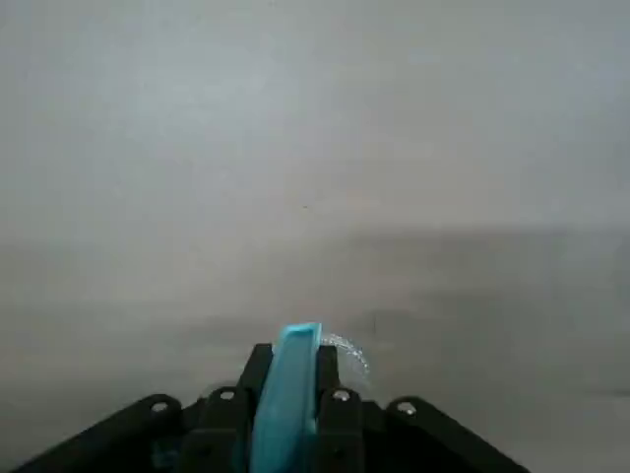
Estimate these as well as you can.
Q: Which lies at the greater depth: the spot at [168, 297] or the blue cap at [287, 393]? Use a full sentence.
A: Of the pair the spot at [168, 297] and the blue cap at [287, 393], the one farther out is the spot at [168, 297].
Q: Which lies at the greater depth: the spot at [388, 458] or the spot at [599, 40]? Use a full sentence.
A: Of the pair the spot at [388, 458] and the spot at [599, 40], the one farther out is the spot at [599, 40].
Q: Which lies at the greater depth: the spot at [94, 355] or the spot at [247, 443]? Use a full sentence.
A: Of the pair the spot at [94, 355] and the spot at [247, 443], the one farther out is the spot at [94, 355].
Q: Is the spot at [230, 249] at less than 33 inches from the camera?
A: yes
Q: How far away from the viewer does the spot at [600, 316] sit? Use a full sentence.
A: The spot at [600, 316] is at a depth of 13.5 inches.
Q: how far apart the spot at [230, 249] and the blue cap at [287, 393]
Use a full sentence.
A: The direct distance between the spot at [230, 249] and the blue cap at [287, 393] works out to 8.8 inches.
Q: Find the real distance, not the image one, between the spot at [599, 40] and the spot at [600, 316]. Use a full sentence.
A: The Euclidean distance from the spot at [599, 40] to the spot at [600, 316] measures 9.1 inches.
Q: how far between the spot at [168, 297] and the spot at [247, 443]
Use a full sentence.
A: The spot at [168, 297] and the spot at [247, 443] are 10.7 inches apart.
